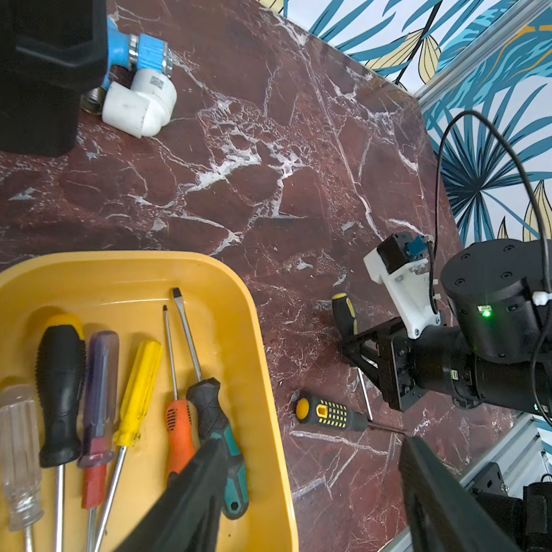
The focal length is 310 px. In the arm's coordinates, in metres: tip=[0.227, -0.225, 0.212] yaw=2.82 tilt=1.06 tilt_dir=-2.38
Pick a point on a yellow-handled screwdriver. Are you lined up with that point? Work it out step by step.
Yellow-handled screwdriver: pixel (140, 388)
Spot straight below the gripper: (148, 431)
Gap right in the picture: about -0.015 m
Gap up in the picture: about 0.028 m
Picture right, in the arm's axes = (cos(yaw), sin(yaw)) = (cos(2.82), sin(2.82)) = (-0.949, 0.316)
Picture up, in the arm's axes = (-sin(yaw), cos(yaw)) = (-0.316, -0.949)
Move = gap right * picture right + gap up * picture up = -0.015 * (-0.949, 0.316) + 0.028 * (-0.316, -0.949) = (0.005, -0.031) m
Target = tip + move = (0.227, -0.225) + (0.005, -0.031) = (0.232, -0.256) m
Length of the move = sqrt(0.005^2 + (-0.031)^2) = 0.031 m
Lined up (within 0.02 m)? 0.031 >= 0.02, so no
